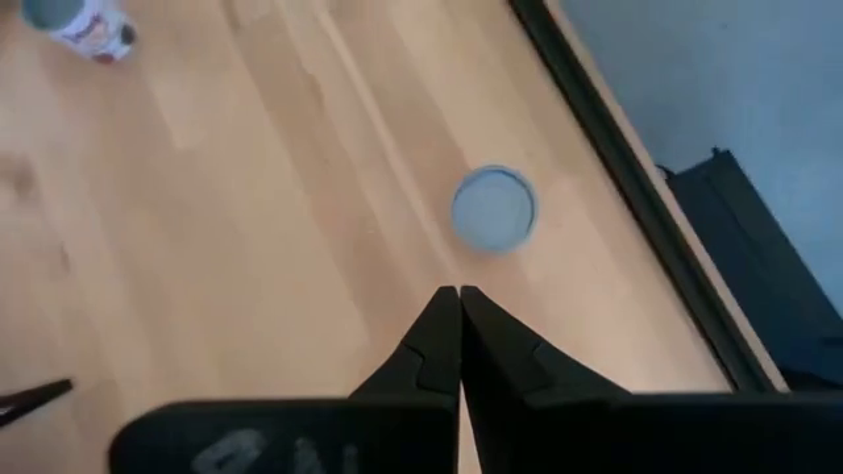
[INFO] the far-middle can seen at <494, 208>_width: 61 millimeters.
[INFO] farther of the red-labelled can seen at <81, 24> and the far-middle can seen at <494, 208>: The red-labelled can.
